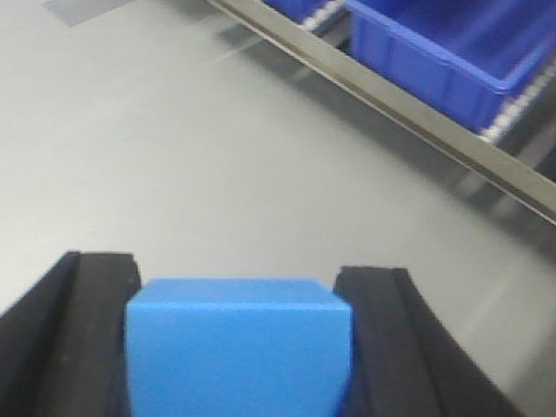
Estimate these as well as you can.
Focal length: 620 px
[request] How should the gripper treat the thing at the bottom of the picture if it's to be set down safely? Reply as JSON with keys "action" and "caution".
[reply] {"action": "lower it gently onto a clear, flat spot before opening the jaws", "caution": "keep a steady grip and don't let go in mid-air"}
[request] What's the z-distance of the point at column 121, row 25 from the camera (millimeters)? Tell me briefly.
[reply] 1661 millimetres or so.
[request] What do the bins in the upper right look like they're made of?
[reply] They look like they're made of plastic.
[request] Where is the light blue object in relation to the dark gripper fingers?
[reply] Between the two fingers
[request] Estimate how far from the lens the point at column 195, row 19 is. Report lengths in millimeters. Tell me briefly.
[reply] Estimated at 1663 millimetres.
